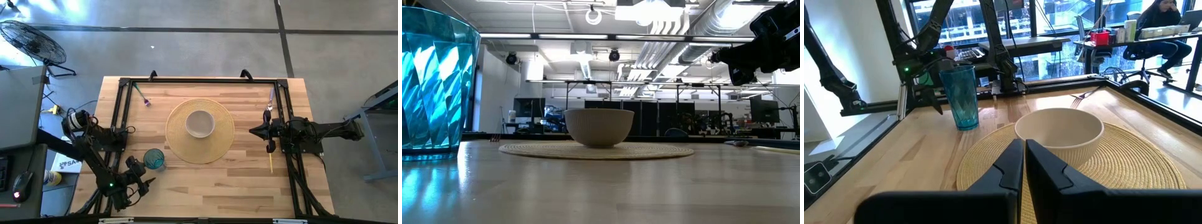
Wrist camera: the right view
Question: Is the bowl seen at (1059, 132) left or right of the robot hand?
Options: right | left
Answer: right

